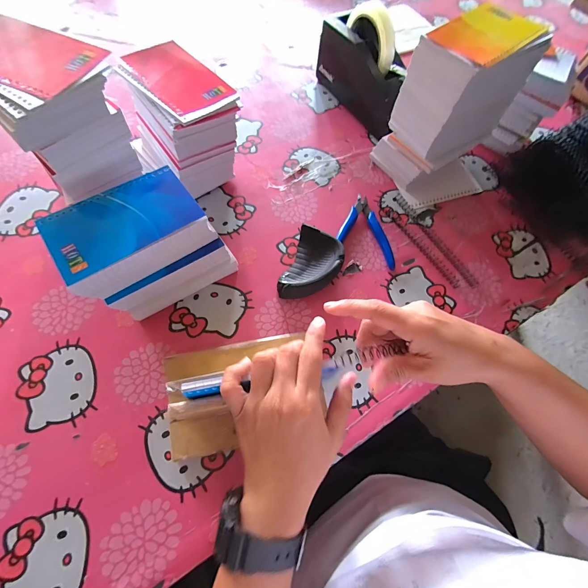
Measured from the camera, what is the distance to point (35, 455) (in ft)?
0.931

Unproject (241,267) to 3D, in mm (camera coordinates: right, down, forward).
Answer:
(-68, -34, 381)

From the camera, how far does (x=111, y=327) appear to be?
1.111ft

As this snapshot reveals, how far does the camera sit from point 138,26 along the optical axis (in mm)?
593

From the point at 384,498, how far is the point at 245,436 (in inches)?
8.09

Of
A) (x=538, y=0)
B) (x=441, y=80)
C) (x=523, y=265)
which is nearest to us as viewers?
(x=441, y=80)

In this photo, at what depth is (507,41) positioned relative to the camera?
0.316 m

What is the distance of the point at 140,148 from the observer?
440 mm

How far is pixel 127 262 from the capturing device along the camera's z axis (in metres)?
0.266

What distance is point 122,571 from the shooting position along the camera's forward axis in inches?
10.03

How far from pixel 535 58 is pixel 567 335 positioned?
54.57 inches

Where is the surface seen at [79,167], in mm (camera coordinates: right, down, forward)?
(-211, -124, 288)

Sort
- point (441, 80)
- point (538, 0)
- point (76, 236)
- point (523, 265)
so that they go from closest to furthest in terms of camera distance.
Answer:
point (76, 236) < point (441, 80) < point (523, 265) < point (538, 0)

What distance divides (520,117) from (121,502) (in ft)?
2.337

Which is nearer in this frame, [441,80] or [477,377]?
[477,377]

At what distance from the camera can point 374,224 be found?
0.410 m

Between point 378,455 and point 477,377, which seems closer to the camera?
point 477,377

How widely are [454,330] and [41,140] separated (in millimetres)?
376

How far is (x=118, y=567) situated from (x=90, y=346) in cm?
20.9

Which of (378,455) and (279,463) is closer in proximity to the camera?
(279,463)

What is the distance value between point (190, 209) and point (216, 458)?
0.813 ft

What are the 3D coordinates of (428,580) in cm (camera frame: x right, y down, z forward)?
(9.9, 21.0, 21.4)

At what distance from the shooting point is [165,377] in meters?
0.319
